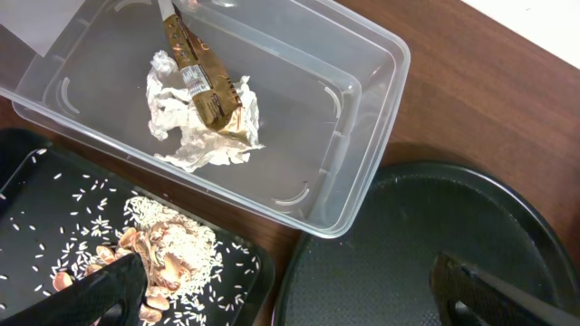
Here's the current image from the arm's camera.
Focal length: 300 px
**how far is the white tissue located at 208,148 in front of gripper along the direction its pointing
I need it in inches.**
6.8

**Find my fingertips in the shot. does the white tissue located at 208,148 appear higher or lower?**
higher

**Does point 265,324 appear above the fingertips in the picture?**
no

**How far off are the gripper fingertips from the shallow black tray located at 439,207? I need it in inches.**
12.1

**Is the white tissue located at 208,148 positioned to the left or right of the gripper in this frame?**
left

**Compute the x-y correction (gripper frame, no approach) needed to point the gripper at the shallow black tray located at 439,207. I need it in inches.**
7.0 right and 5.0 down

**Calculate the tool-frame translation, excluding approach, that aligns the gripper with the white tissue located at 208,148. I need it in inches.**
2.9 left and 1.2 down

